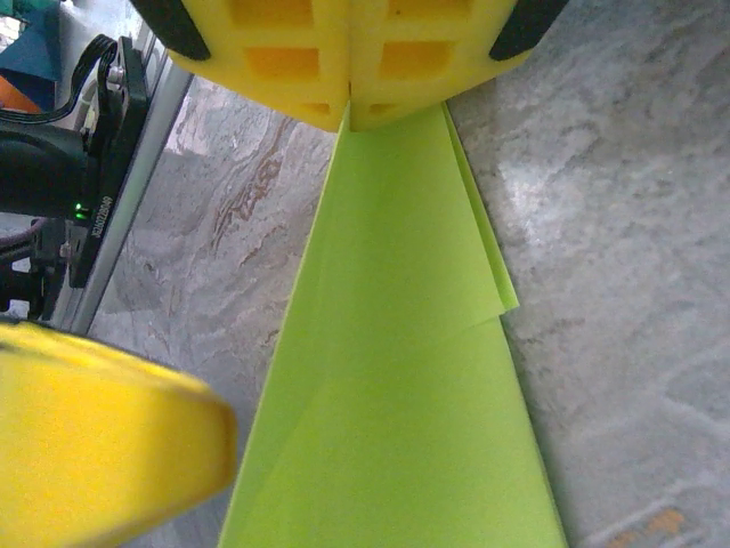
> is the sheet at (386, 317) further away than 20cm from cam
No
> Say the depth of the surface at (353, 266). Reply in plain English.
Around 8.9cm.
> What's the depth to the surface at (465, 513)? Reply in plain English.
The surface at (465, 513) sits about 7.2cm away.
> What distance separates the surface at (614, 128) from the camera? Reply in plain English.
It's 6.0cm away.
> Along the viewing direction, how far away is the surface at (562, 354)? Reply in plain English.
Approximately 6.4cm.
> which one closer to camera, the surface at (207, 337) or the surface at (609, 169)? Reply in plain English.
The surface at (609, 169) is the nearer one.
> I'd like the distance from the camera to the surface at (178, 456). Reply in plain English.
7.7cm or so.
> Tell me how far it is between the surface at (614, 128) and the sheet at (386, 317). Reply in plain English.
Around 4.8cm, point to point.
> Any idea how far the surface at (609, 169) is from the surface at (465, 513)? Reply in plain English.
Looks like 5.7cm.
